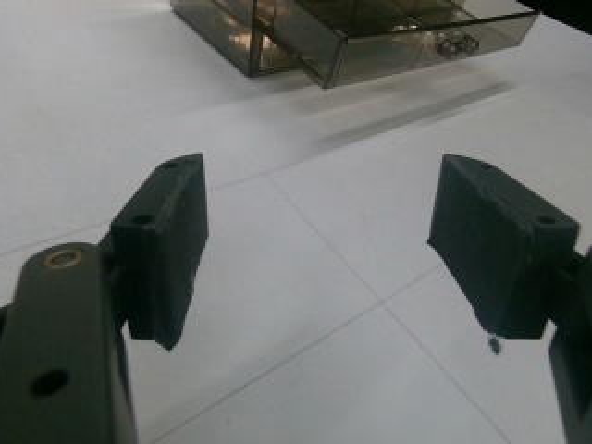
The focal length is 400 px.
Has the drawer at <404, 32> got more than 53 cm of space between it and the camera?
No.

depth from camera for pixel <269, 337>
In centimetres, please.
15 cm.

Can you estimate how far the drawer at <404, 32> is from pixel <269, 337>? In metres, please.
0.19 m.

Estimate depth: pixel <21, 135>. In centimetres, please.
20 cm.

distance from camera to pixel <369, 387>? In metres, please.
0.14 m.

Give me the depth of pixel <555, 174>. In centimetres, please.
27 cm.

